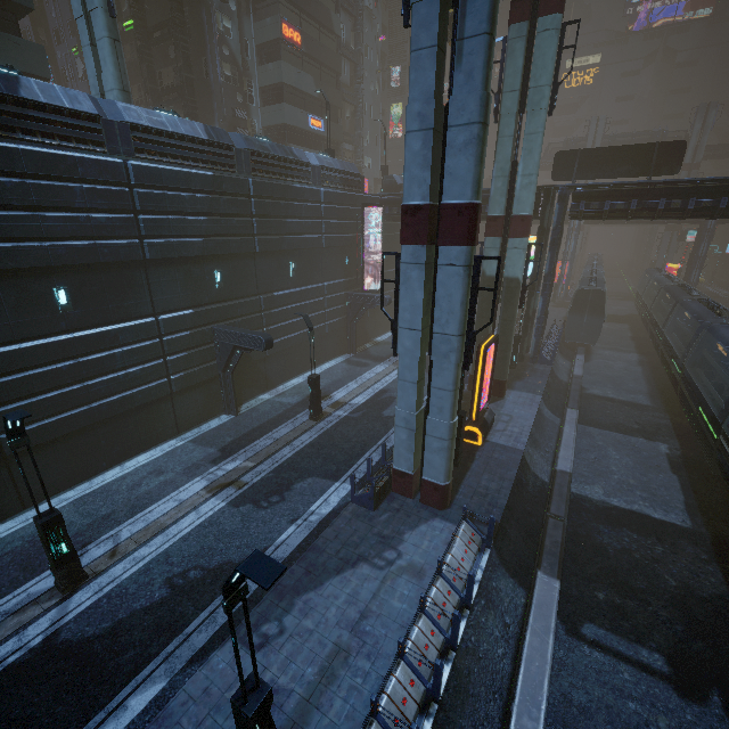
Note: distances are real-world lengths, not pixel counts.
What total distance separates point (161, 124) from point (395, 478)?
1722 centimetres

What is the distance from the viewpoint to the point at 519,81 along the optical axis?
55.1ft

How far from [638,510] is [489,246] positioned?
45.6 ft

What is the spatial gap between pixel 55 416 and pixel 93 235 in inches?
266

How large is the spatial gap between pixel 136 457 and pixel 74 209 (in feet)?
33.3

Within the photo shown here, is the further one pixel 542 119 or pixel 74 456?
pixel 542 119

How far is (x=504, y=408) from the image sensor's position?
20.7 meters

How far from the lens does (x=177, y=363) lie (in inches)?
668

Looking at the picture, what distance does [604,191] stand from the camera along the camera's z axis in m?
22.0

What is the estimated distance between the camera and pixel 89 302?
44.9ft

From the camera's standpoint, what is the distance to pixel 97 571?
10.8 meters

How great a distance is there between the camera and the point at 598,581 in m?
11.8

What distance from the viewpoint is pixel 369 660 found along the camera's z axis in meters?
8.64

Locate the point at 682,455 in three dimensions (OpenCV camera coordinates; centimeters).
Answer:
(1605, 457, 1838)

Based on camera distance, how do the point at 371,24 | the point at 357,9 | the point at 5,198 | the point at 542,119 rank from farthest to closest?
the point at 371,24 → the point at 357,9 → the point at 542,119 → the point at 5,198

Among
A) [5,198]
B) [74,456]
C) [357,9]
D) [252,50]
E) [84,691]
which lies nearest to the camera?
[84,691]

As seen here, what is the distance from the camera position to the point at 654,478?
654 inches

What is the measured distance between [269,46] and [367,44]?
19799 millimetres

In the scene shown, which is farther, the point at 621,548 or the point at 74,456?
the point at 74,456

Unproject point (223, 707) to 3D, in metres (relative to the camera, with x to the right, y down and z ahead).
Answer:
(-3.00, 7.33, 7.78)

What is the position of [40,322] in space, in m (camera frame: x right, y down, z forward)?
(-11.15, -1.43, 12.55)

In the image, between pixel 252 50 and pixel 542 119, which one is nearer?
pixel 542 119

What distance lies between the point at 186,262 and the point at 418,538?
15114mm
